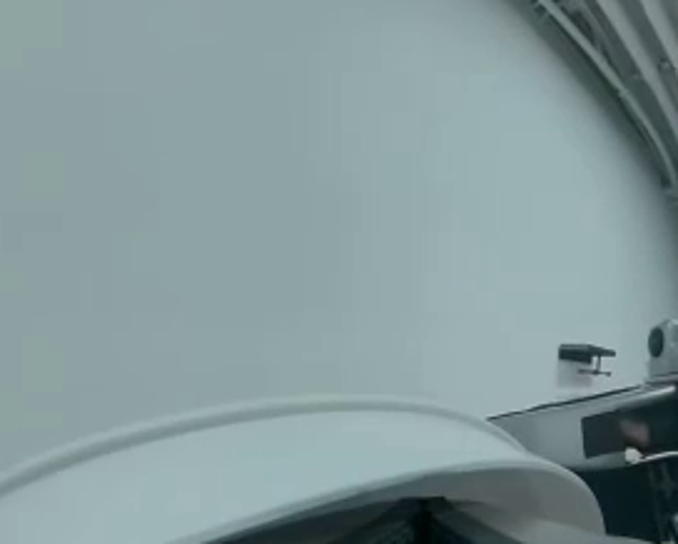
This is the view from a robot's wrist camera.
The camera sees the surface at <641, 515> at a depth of 0.138 meters.
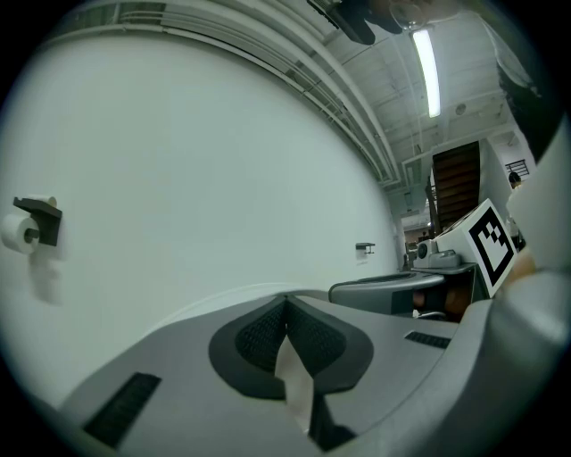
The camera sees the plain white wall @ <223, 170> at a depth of 0.447 meters.
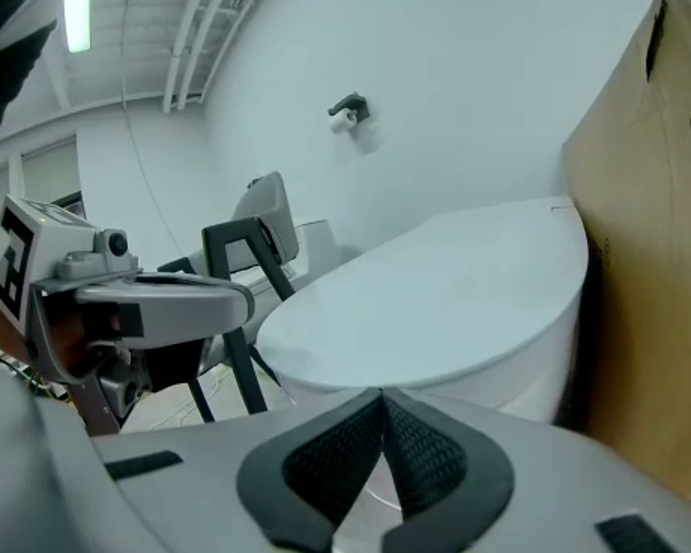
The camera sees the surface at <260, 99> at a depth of 1.427 meters.
